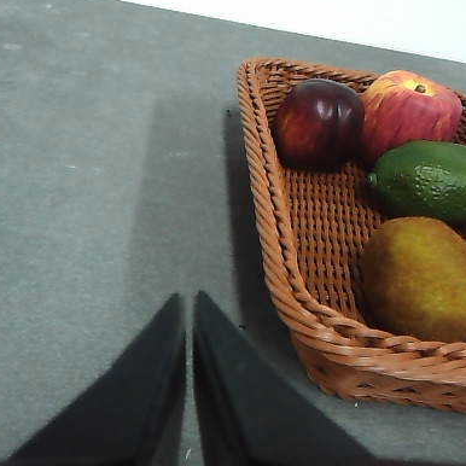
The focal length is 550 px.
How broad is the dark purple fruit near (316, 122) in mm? 60
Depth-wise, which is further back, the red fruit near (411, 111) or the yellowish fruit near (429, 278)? red fruit
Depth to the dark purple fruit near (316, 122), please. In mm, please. 372
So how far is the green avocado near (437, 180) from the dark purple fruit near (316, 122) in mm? 84
